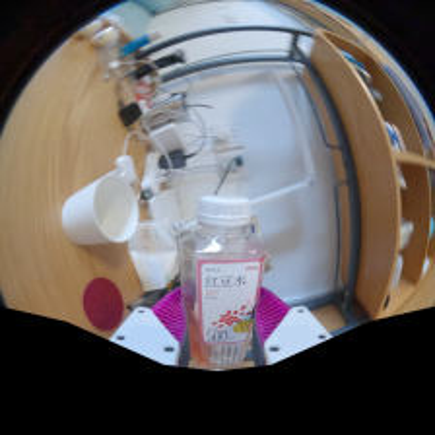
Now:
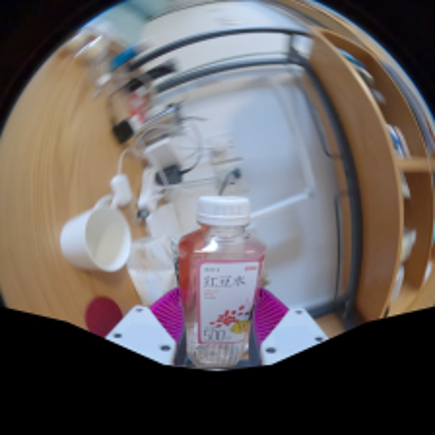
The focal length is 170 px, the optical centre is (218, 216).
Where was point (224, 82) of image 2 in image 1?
[228, 75]
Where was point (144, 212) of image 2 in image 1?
[148, 193]
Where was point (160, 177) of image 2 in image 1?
[165, 160]
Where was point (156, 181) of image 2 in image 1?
[160, 165]
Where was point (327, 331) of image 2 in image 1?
[327, 324]
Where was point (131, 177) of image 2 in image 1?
[135, 159]
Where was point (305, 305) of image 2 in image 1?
[306, 297]
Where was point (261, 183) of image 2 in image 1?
[262, 171]
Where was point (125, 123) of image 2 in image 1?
[134, 104]
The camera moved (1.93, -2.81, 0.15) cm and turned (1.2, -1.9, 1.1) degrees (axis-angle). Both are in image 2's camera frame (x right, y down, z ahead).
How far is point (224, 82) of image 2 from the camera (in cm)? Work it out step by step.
Same point in image 1: (228, 75)
Lens distortion: too large to triangulate
Depth by eye ≈ 41.4 cm
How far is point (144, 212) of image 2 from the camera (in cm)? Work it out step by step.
Same point in image 1: (148, 193)
Lens distortion: too large to triangulate
Depth by eye ≈ 32.0 cm
